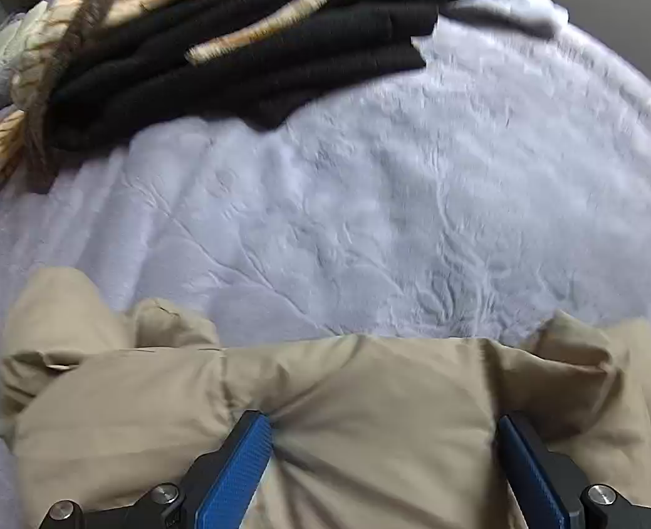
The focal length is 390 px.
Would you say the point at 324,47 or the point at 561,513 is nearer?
the point at 561,513

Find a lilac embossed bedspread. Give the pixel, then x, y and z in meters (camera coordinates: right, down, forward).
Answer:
(443, 214), at (0.075, -0.034, 0.242)

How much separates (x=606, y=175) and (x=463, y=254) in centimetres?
14.1

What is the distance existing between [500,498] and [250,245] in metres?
0.203

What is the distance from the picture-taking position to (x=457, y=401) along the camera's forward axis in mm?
108

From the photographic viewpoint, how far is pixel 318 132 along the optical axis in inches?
11.60

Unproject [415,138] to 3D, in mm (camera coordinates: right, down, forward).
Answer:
(64, -96, 274)

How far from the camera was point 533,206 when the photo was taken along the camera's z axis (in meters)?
0.234

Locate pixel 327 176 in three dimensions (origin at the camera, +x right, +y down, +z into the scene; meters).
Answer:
(0.000, -0.062, 0.268)

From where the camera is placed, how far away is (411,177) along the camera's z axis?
0.258 m

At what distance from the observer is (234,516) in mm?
81

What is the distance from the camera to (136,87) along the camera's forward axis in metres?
0.293

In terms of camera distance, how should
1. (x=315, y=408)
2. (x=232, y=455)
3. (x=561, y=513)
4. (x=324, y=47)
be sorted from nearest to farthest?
(x=561, y=513) → (x=232, y=455) → (x=315, y=408) → (x=324, y=47)

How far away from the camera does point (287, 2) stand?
29.7cm

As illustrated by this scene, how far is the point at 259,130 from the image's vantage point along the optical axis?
1.006 feet

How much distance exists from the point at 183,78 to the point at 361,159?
17.4cm

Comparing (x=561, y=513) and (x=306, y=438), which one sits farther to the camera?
(x=306, y=438)

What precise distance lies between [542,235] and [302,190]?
164mm
